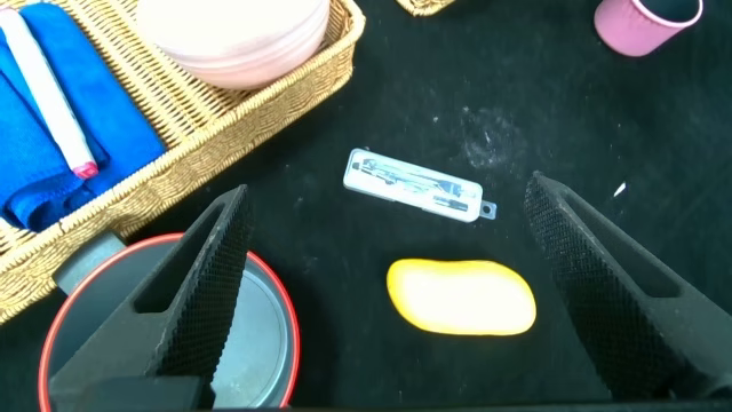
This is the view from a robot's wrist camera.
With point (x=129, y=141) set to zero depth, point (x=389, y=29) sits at 0.107 metres.
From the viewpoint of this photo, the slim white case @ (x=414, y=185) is 0.332 metres away.
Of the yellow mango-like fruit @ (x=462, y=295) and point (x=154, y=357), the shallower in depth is point (x=154, y=357).
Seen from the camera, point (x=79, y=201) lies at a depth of 0.266 metres.
